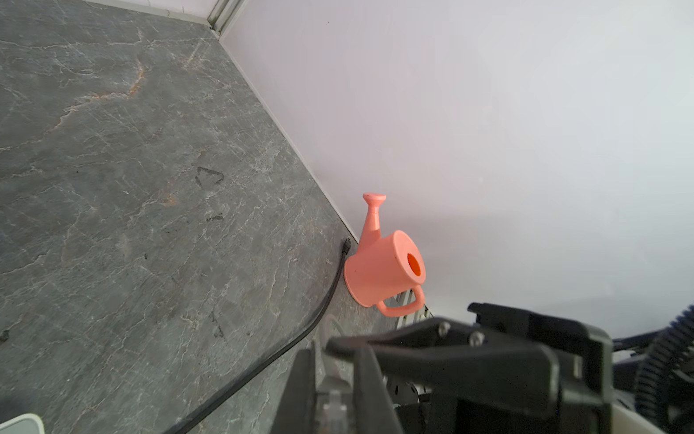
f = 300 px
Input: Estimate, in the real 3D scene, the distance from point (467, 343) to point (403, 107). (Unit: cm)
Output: Somewhere around 53.0 centimeters.
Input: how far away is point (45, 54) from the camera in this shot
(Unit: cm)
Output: Point (45, 54) sits about 31.4 centimeters away.
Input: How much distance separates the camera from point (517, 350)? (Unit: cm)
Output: 11.4 centimeters or so.
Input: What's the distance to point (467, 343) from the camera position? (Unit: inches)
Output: I'd estimate 5.7 inches.
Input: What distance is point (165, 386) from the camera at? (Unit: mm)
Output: Around 279 millimeters.
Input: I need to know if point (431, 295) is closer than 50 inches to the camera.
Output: yes
